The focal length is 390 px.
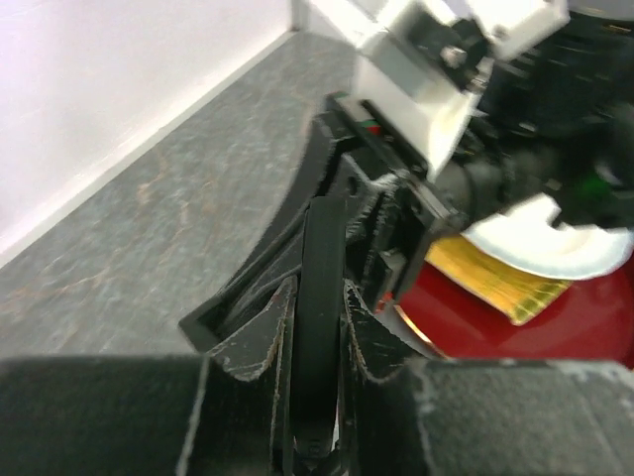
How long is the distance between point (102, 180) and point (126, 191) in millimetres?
40

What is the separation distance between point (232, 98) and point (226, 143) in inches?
4.37

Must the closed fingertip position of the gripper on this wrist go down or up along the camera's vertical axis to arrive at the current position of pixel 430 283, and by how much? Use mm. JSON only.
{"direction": "down", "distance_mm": 28}

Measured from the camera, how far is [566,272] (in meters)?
0.365

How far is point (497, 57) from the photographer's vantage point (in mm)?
120

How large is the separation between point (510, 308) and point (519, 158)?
0.220 meters

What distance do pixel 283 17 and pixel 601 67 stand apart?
0.735 metres

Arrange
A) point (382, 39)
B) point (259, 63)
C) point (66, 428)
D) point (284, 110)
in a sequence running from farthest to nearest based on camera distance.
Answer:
point (259, 63) > point (284, 110) > point (382, 39) > point (66, 428)

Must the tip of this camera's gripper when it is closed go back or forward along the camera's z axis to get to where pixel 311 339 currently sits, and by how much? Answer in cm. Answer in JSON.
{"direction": "back", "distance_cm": 4.4}

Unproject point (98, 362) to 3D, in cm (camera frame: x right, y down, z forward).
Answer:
(-2.0, 1.1, 3.5)

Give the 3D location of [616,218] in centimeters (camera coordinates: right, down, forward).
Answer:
(15.8, -1.1, 20.6)

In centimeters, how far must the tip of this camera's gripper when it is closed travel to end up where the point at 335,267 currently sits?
3.5

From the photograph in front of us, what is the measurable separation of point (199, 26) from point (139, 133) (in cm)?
18.7

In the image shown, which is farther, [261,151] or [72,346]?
[261,151]

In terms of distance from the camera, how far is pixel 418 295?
0.402 metres

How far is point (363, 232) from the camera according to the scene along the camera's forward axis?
0.554ft

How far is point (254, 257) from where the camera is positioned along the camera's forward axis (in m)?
0.194

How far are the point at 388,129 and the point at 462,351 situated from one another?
0.273m

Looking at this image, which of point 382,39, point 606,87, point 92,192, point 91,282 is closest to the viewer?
point 382,39

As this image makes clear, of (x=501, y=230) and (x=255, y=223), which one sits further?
(x=255, y=223)

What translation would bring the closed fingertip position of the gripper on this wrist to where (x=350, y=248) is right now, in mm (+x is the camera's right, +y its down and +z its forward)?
(15, -14, 33)

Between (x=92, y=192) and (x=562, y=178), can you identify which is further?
(x=92, y=192)

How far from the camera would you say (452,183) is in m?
0.184

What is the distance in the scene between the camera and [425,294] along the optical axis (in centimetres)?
40.3

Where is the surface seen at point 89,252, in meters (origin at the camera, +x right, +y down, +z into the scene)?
(-0.258, 0.015, 0.426)

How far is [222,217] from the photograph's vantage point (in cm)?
46.6

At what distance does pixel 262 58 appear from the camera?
2.286 ft
